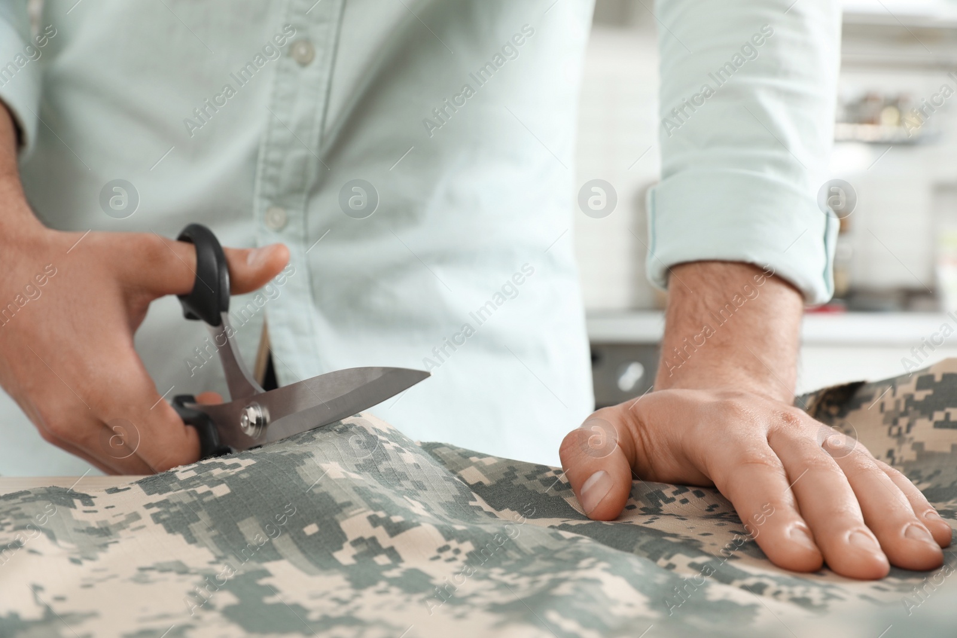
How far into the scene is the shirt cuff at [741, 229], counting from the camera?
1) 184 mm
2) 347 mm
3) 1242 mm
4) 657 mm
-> 4
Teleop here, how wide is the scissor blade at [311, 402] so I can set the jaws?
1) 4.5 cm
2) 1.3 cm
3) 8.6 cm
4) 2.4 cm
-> 4
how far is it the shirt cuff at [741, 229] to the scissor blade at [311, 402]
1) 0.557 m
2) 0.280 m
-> 2
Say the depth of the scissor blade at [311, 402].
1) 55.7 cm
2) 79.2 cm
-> 1
